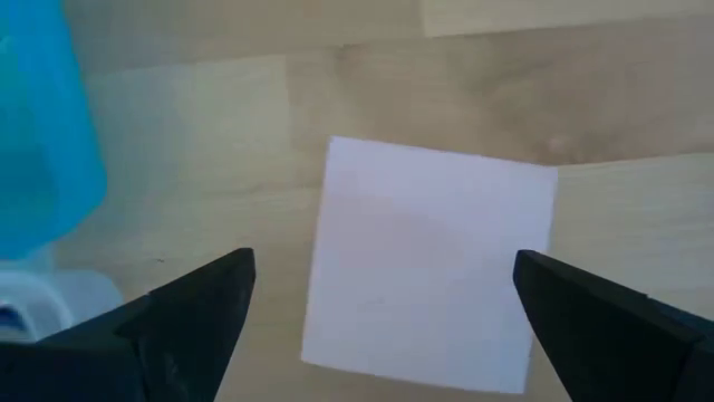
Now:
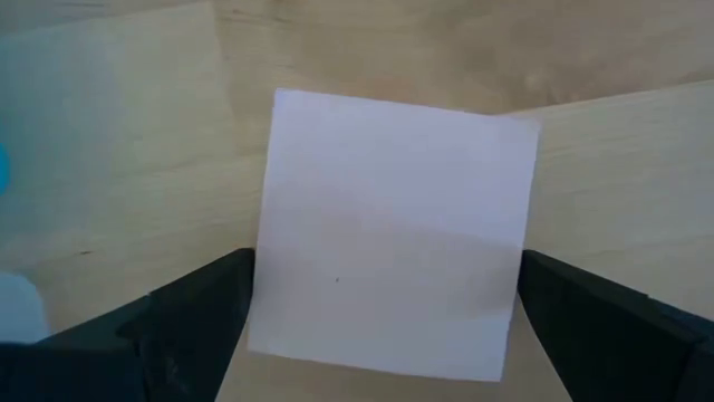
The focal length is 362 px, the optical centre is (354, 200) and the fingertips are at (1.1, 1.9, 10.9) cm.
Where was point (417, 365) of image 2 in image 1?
[442, 378]
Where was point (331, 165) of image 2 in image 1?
[377, 202]
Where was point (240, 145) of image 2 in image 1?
[298, 177]
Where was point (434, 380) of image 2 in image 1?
[456, 391]
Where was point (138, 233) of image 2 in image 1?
[207, 247]
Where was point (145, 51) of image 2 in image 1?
[223, 93]
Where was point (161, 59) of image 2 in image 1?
[236, 101]
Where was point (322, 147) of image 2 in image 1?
[370, 187]
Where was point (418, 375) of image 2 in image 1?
[442, 387]
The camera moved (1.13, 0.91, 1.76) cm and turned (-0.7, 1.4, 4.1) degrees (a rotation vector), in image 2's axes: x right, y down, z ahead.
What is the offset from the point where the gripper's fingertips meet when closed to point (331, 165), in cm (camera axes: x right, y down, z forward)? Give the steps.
Same point in image 1: (377, 202)
Lens distortion: small
With the camera's turn undone = (377, 202) rotated by (0.7, -1.4, -4.1) degrees = (368, 196)
Disparity in x = 368 - 331 = 37 px
Pixels from centre = 368 - 354 = 14 px
Depth = (focal length * move right - pixels from centre * move ahead) / disparity = (362 * 1.13 - 14 * 1.76) / 37 = (409.06 - 24.64) / 37 = 384.42 / 37 = 10.4 cm
Right of the camera = (x - centre x) * depth / focal length = (331 - 354) * 10.4 / 362 = -0.7 cm
Down from the camera = (y - centre y) * depth / focal length = (165 - 200) * 10.4 / 362 = -1.0 cm
From the fingertips = (right, down, depth) - fingertips = (-0.7, -1.0, 10.4) - (1.1, 1.9, 10.9) = (-1.8, -2.9, -0.5) cm
Would closing now pinch that exact spot? no
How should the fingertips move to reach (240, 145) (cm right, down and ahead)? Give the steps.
Same point in image 1: (298, 177)
Lens distortion: small
With the camera's turn undone = (298, 177) rotated by (0.7, -1.4, -4.1) degrees = (287, 177)
Disparity in x = 287 - 240 = 47 px
Pixels from centre = 287 - 354 = -67 px
Depth = (focal length * move right - pixels from centre * move ahead) / disparity = (362 * 1.13 - (-67) * 1.76) / 47 = (409.06 - (-117.92)) / 47 = 526.98 / 47 = 11.2 cm
Right of the camera = (x - centre x) * depth / focal length = (240 - 354) * 11.2 / 362 = -3.5 cm
Down from the camera = (y - centre y) * depth / focal length = (145 - 200) * 11.2 / 362 = -1.7 cm
From the fingertips = (right, down, depth) - fingertips = (-3.5, -1.7, 11.2) - (1.1, 1.9, 10.9) = (-4.6, -3.6, 0.3) cm
Would closing now pinch that exact spot? no
